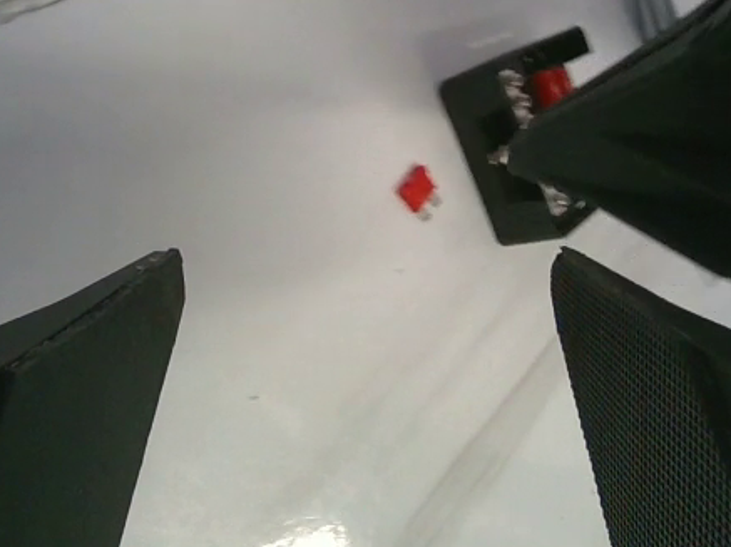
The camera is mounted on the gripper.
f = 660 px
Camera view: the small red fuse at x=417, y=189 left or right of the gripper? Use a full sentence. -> Horizontally, the small red fuse at x=417, y=189 is offset from the gripper to the right.
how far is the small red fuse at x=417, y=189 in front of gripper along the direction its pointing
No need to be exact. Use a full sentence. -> The small red fuse at x=417, y=189 lies ahead of the gripper tips, along the gripper axis, by 4 inches.
